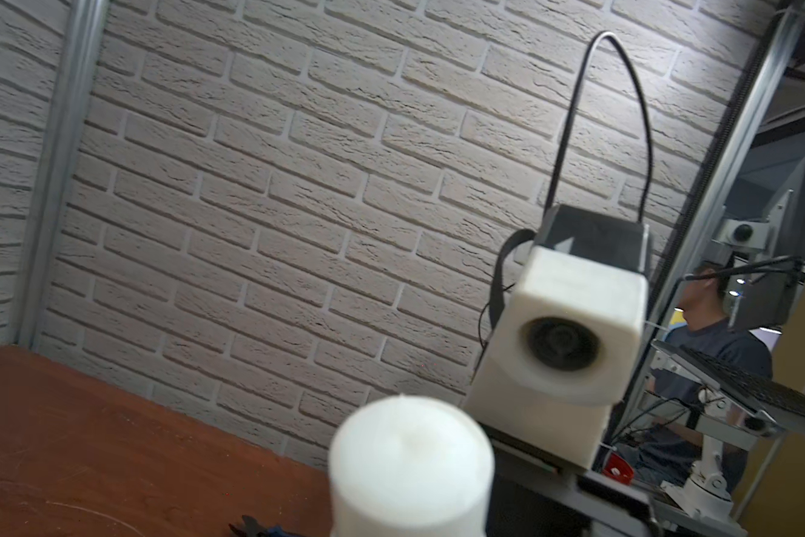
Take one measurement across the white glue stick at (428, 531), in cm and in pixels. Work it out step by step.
Physical size ≈ 2.2 cm
Edges: (332, 531), (483, 532)
Size in the image = √((483 − 332)² + (532 − 531)²) = 151 px
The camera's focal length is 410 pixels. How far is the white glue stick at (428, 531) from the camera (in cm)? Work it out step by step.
Distance = focal length × physical size ÷ size in the image = 410 × 2.2 ÷ 151 = 6.0 cm
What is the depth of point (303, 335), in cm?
72.6
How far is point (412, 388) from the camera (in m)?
0.730
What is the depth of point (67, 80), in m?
0.664
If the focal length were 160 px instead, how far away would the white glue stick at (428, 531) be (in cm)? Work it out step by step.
Distance = focal length × physical size ÷ size in the image = 160 × 2.2 ÷ 151 = 2.3 cm
